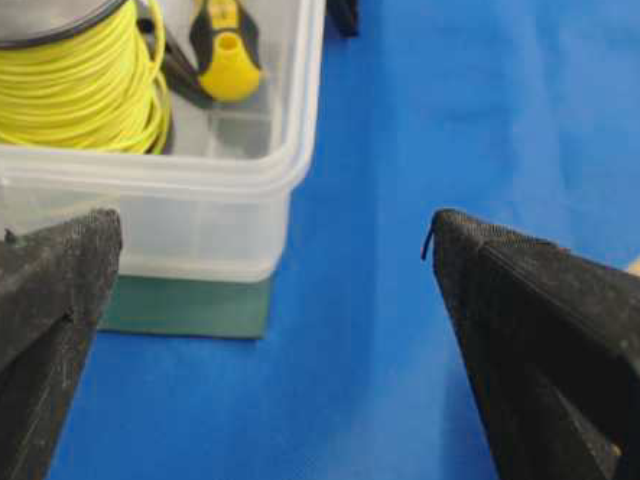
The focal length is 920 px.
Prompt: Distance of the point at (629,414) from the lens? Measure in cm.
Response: about 9.3 cm

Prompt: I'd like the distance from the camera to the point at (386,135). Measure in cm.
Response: about 36.1 cm

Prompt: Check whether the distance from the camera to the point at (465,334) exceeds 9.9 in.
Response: no

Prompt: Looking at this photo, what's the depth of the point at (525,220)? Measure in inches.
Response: about 13.5 in

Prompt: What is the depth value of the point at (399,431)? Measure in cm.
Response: about 29.6 cm

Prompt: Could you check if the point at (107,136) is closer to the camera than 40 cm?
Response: yes

